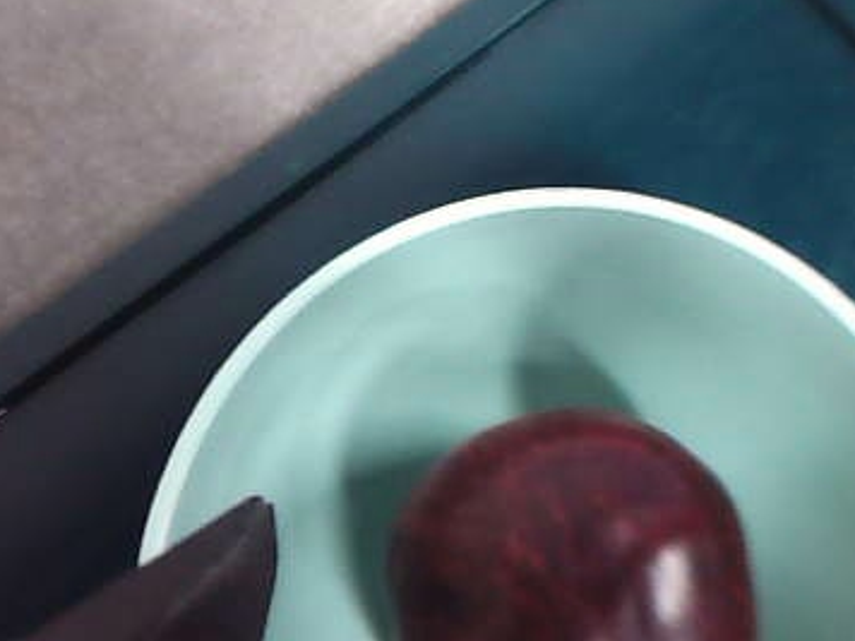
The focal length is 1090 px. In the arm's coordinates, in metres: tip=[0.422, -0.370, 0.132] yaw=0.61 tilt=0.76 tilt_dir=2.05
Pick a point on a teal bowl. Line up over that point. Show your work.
Teal bowl: pixel (493, 308)
Going straight down, the gripper lands at: (554, 570)
Error right in the image ≈ -0.010 m
Error up in the image ≈ 0.051 m
Image right, in the arm's axes = (cos(yaw), sin(yaw)) = (cos(0.61), sin(0.61)) = (0.820, 0.573)
Image up, in the arm's axes = (-sin(yaw), cos(yaw)) = (-0.573, 0.820)
Move = error right · image right + error up · image up = -0.010 · (0.820, 0.573) + 0.051 · (-0.573, 0.820) = (-0.037, 0.036) m
Goal = tip + move = (0.422, -0.370) + (-0.037, 0.036) = (0.385, -0.334) m
Distance to move = √((-0.037)² + 0.036²) = 0.052 m
Already lined up (within 0.02 m)? 0.052 ≥ 0.02, so no
